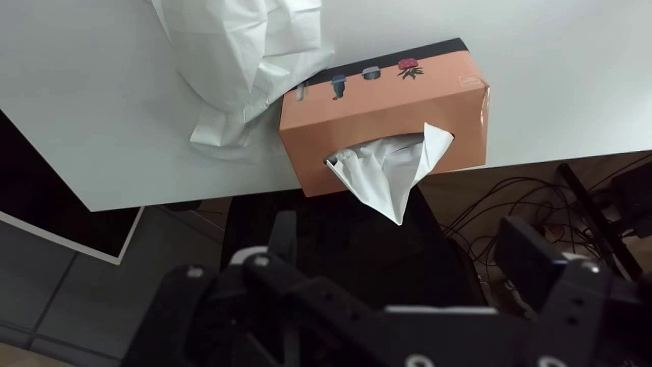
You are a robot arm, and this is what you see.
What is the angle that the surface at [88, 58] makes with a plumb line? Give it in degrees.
90
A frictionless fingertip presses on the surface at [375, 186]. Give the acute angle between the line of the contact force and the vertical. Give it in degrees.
84
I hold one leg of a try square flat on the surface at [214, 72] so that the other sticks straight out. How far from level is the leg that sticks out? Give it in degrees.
60
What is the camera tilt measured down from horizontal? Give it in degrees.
46
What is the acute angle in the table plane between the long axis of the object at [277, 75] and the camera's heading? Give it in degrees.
53
